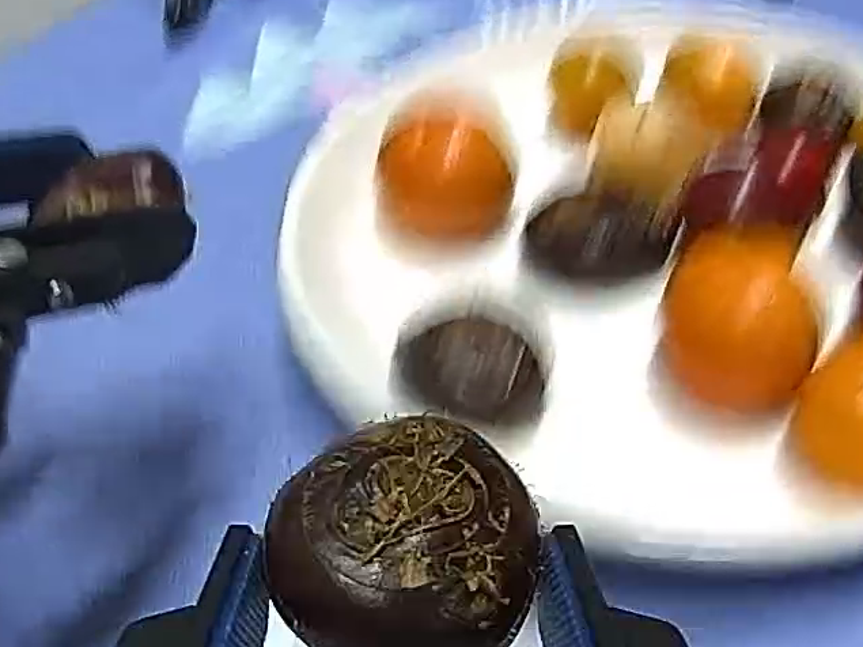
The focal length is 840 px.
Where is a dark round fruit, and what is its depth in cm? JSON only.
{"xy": [402, 549], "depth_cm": 11.0}
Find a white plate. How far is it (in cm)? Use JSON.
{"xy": [653, 481], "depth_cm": 19.7}
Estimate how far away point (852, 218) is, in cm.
23.0
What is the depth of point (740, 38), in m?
0.312
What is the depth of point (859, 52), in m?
0.287
